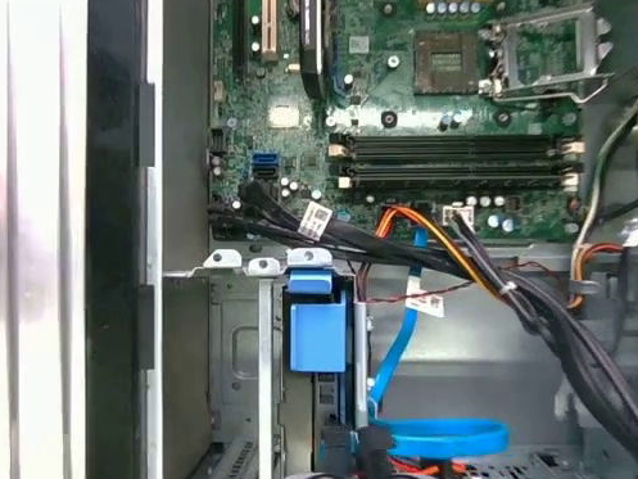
Operator: distance the surface at x=523, y=113 and the surface at x=578, y=131
Use inches.
Robot: about 1.5 in
Operator: Camera distance of the surface at x=184, y=3 in inches?
Robot: about 11.3 in
Operator: So how far away from us is the surface at x=523, y=113 in this picture in inches?
Robot: about 13.3 in
Operator: Guess how far the surface at x=326, y=78 is from the lens. Use inches.
Robot: about 12.0 in
Operator: Estimate the camera's range to the surface at x=532, y=407. Use inches.
Robot: about 13.5 in
Operator: the depth at the surface at x=578, y=131 in inches?
Robot: about 13.2 in
